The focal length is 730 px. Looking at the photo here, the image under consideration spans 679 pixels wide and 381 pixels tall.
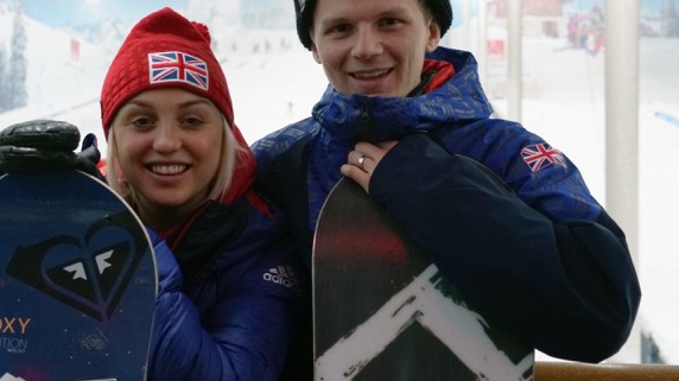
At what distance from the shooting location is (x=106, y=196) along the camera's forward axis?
91cm

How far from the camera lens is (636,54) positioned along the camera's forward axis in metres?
5.06

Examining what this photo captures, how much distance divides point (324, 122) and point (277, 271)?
0.21 m

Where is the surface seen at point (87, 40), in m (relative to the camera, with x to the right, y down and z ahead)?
(-4.87, -2.89, 13.72)

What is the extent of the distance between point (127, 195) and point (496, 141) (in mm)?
508

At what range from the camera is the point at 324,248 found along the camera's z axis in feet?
3.14

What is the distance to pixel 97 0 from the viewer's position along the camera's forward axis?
481 inches

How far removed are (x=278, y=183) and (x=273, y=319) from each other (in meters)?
0.22

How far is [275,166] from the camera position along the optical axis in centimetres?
106

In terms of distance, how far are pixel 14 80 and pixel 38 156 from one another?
44.0ft

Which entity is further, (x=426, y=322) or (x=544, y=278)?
(x=426, y=322)

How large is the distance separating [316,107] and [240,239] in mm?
204

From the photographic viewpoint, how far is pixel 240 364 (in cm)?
84

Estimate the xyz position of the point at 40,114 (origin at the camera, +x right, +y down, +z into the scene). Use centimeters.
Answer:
(-573, -146, 1364)

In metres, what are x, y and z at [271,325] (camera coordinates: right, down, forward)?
(-0.09, 0.17, 0.91)

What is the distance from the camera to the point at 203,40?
109 centimetres

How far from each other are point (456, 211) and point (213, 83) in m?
0.40

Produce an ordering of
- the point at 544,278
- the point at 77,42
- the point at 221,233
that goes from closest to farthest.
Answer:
the point at 544,278 → the point at 221,233 → the point at 77,42

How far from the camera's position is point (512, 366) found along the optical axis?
97cm

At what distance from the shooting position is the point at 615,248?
2.68ft

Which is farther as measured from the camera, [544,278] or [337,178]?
[337,178]

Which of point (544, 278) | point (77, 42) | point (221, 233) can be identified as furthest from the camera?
point (77, 42)

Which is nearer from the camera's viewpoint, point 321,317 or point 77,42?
point 321,317
